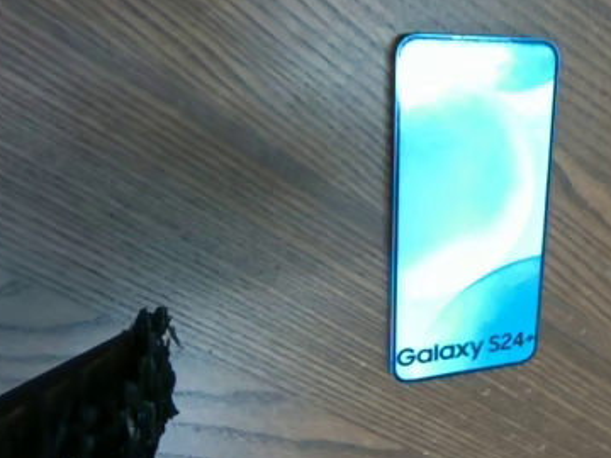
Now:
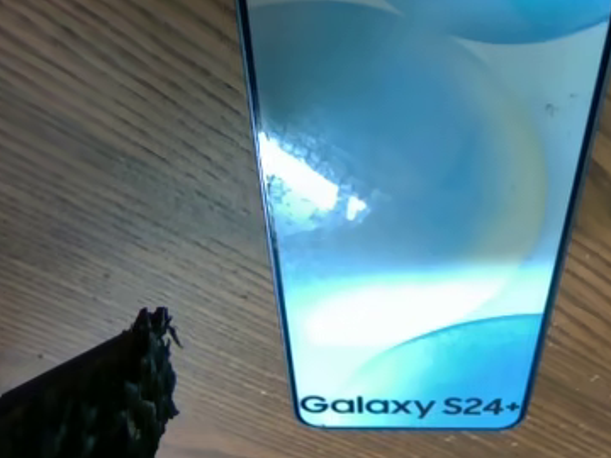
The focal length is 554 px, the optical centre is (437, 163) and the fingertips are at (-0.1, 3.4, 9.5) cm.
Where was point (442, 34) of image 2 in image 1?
[487, 90]
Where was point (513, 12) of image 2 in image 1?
[514, 78]
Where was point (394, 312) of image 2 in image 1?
[460, 266]
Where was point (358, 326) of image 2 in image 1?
[439, 281]
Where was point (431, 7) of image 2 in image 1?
[481, 77]
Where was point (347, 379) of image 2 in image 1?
[428, 329]
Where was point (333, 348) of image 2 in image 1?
[421, 303]
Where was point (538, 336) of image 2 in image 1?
[540, 275]
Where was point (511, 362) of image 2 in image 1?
[527, 298]
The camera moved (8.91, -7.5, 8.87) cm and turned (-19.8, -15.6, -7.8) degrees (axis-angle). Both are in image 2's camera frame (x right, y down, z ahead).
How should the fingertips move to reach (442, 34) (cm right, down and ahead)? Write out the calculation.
In image 1: (487, 90)
Lens distortion: small
Without the rotation = (487, 90) rotated by (19.8, 15.6, 7.8) degrees = (691, -116)
Disparity in x = 691 - 442 = 249 px
Pixels from centre = 691 - 437 = 254 px
Depth = (focal length * move right - pixels from centre * move ahead) / disparity = (554 * 8.91 - 254 * 8.87) / 249 = (4936.14 - 2252.98) / 249 = 2683.16 / 249 = 10.8 cm
Right of the camera = (x - centre x) * depth / focal length = (442 - 437) * 10.8 / 554 = 0.1 cm
Down from the camera = (y - centre y) * depth / focal length = (34 - 163) * 10.8 / 554 = -2.5 cm
From the fingertips = (right, down, depth) - fingertips = (0.1, -2.5, 10.8) - (-0.1, 3.4, 9.5) = (0.2, -5.9, 1.3) cm
Between the fingers? no
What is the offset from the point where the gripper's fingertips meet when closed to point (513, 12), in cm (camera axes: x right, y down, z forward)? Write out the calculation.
In image 1: (514, 78)
Lens distortion: small
Without the rotation = (514, 78) rotated by (19.8, 15.6, 7.8) degrees = (729, -131)
Disparity in x = 729 - 513 = 216 px
Pixels from centre = 729 - 437 = 292 px
Depth = (focal length * move right - pixels from centre * move ahead) / disparity = (554 * 8.91 - 292 * 8.87) / 216 = (4936.14 - 2590.04) / 216 = 2346.1 / 216 = 10.9 cm
Right of the camera = (x - centre x) * depth / focal length = (513 - 437) * 10.9 / 554 = 1.5 cm
Down from the camera = (y - centre y) * depth / focal length = (12 - 163) * 10.9 / 554 = -3.0 cm
From the fingertips = (right, down, depth) - fingertips = (1.5, -3.0, 10.9) - (-0.1, 3.4, 9.5) = (1.6, -6.4, 1.4) cm
Between the fingers? no
